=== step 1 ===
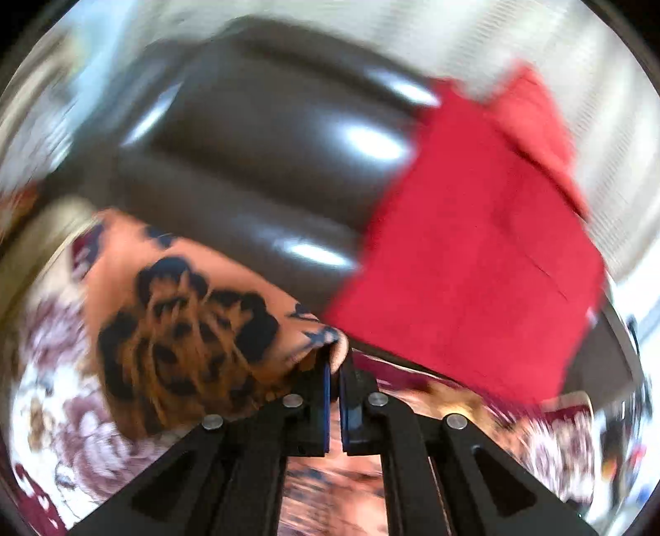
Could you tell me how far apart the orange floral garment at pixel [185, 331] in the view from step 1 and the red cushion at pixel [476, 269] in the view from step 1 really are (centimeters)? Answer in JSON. {"answer_cm": 46.3}
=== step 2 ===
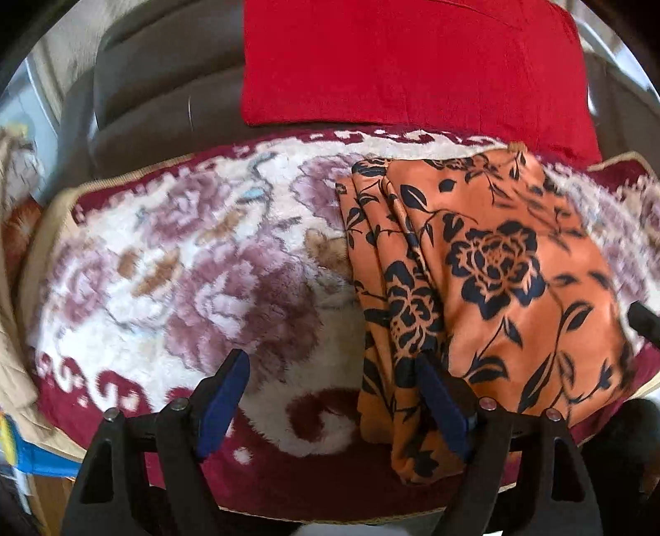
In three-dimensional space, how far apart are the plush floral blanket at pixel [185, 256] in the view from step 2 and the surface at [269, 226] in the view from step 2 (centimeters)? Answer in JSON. {"answer_cm": 9.4}
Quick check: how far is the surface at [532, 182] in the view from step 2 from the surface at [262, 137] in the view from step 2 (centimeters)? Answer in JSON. {"answer_cm": 37.2}
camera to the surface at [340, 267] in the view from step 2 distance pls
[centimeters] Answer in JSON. {"answer_cm": 20.1}
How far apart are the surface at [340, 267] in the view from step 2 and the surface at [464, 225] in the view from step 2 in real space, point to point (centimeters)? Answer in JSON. {"answer_cm": 9.9}
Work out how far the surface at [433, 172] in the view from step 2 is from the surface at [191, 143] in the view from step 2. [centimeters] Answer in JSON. {"answer_cm": 41.6}
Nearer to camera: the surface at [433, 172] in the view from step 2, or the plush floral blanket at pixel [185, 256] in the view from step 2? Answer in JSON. {"answer": "surface at [433, 172] in the view from step 2"}
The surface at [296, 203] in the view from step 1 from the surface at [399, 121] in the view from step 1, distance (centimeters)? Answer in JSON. {"answer_cm": 22.7}
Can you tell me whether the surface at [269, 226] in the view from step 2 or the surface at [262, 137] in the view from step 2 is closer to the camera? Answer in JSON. {"answer": "surface at [269, 226] in the view from step 2"}
